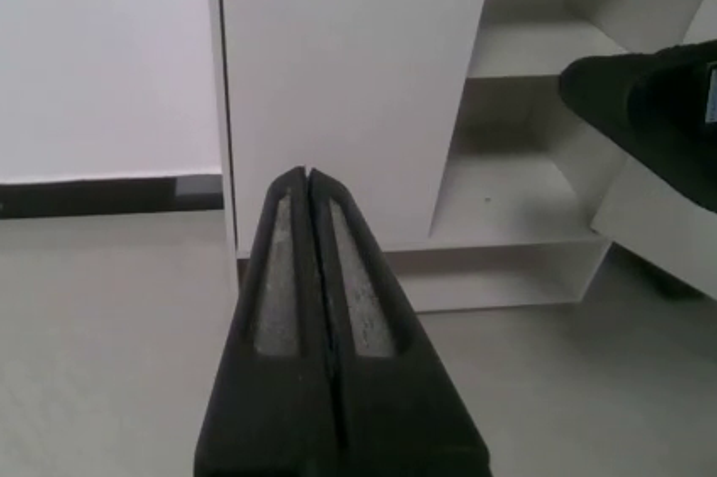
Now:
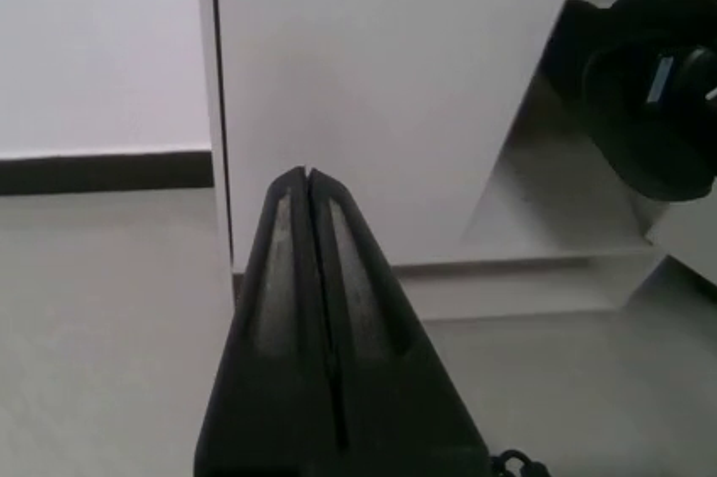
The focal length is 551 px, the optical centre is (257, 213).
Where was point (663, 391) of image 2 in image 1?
[619, 364]
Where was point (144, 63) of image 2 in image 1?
[163, 97]
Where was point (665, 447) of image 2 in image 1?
[621, 409]
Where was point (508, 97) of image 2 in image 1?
[448, 96]
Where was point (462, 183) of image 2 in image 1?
[422, 172]
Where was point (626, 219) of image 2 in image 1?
[572, 209]
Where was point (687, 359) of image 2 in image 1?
[640, 338]
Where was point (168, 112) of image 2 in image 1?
[181, 139]
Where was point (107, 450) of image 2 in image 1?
[129, 418]
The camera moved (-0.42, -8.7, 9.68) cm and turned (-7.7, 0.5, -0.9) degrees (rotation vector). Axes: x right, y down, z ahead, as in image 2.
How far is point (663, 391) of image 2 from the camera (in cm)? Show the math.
In image 1: (619, 364)
Lens distortion: too large to triangulate
Estimated depth ≈ 55.9 cm
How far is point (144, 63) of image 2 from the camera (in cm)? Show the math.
In image 1: (163, 97)
Lens distortion: small
With the camera's turn undone = (163, 97) rotated by (7.7, -0.5, 0.9) degrees = (157, 15)
Parallax in y = 15 - 63 = -48 px
Pixels from centre = 15 - 213 = -198 px
Depth = (focal length × move down - pixels from centre × move ahead) / parallax = (551 × (-8.7) - (-198) × 9.68) / (-48) = (-4793.7 - (-1916.64)) / (-48) = -2877.06 / (-48) = 59.9 cm
